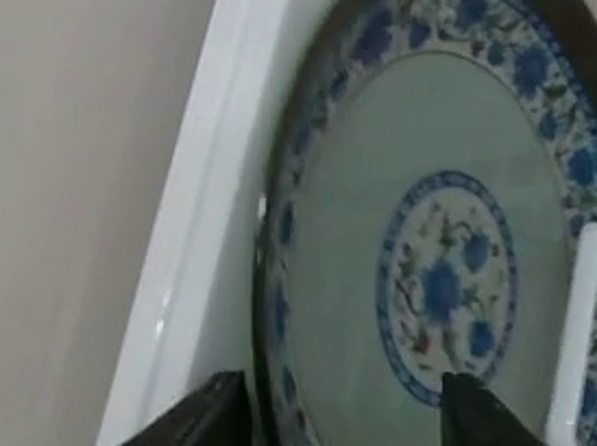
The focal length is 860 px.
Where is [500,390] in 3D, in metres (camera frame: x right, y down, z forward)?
(0.049, 0.041, 0.202)

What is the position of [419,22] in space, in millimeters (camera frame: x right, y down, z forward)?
(25, -41, 180)

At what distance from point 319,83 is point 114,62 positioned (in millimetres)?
246

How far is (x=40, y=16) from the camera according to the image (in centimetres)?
35.8

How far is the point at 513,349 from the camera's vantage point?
205 mm

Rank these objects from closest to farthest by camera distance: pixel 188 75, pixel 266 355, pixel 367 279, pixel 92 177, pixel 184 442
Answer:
pixel 184 442 < pixel 266 355 < pixel 367 279 < pixel 92 177 < pixel 188 75

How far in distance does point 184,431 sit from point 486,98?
119mm

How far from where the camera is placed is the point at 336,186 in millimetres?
169

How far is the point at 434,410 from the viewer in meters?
0.189

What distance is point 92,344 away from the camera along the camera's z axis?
0.384m

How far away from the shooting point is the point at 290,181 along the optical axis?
15.8 cm

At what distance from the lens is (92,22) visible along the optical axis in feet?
1.246

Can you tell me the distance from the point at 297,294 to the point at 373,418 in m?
0.034

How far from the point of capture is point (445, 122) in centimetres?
19.0

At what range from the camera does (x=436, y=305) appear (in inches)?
7.53

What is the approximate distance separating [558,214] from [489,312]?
0.112ft

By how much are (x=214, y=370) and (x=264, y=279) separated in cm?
2.0

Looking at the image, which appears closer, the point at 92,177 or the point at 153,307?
the point at 153,307

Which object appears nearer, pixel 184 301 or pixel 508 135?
pixel 184 301

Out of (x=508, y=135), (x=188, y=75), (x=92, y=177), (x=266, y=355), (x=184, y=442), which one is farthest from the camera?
(x=188, y=75)

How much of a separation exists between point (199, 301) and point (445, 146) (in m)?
0.069

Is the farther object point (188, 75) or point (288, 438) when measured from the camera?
point (188, 75)

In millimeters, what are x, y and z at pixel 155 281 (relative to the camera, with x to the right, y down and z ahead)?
(-26, 11, 160)
